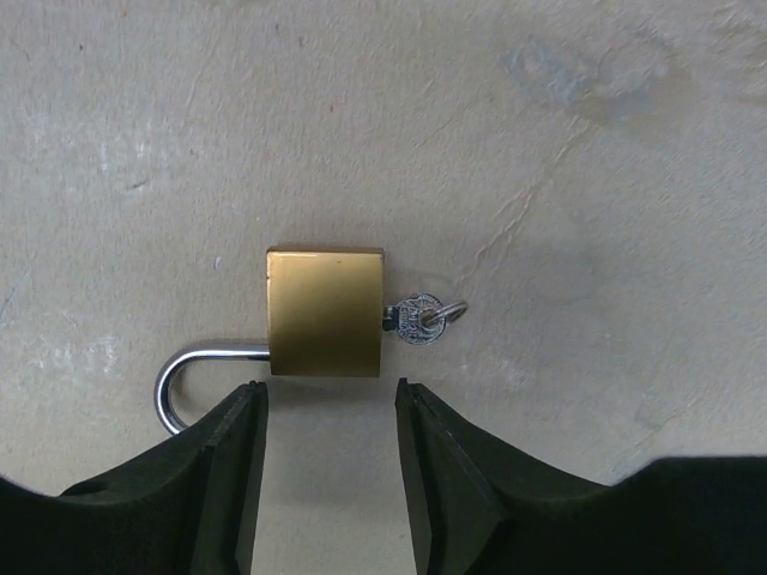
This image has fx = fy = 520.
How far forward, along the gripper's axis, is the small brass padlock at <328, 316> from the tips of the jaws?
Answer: 1.0 centimetres
